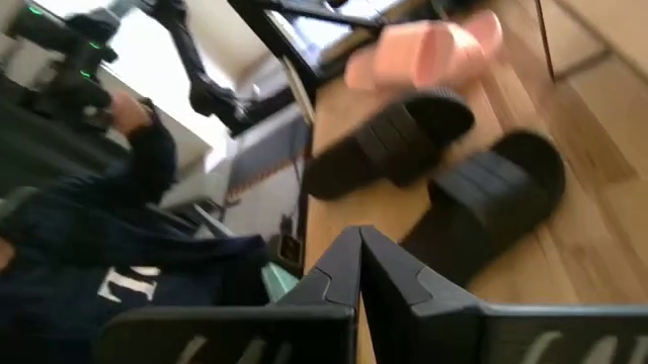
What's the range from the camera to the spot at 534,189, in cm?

Around 30.3 cm.

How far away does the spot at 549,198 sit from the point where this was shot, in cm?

Around 30.8 cm.

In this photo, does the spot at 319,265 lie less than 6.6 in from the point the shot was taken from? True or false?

True.

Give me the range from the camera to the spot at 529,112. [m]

Around 0.403 m.

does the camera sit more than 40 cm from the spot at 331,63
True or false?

True.

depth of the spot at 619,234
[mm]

Around 289 mm.

